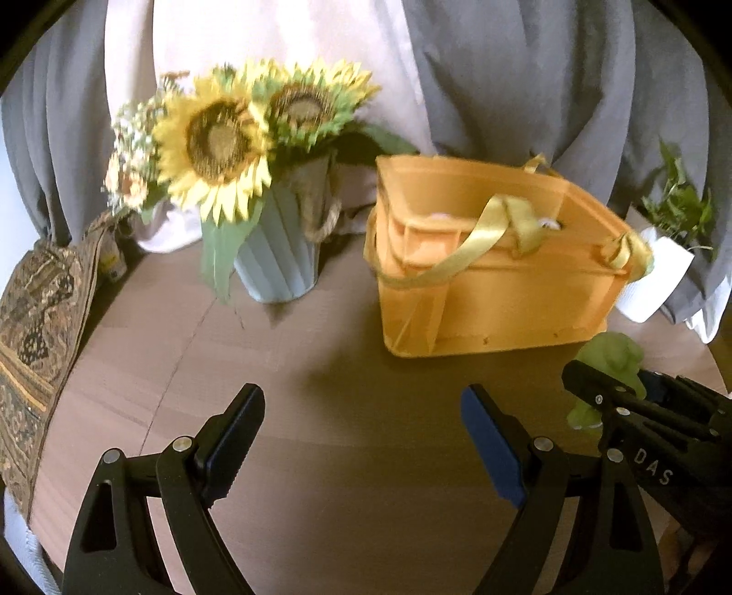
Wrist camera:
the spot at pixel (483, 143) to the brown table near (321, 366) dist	0.369 m
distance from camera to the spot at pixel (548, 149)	0.302 m
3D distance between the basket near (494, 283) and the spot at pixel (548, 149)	0.295 m
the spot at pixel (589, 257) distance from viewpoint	0.181 m
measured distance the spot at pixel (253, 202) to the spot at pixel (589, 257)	0.268 m
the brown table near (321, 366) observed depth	0.262 m
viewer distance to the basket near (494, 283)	0.210 m
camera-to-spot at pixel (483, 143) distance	0.326 m
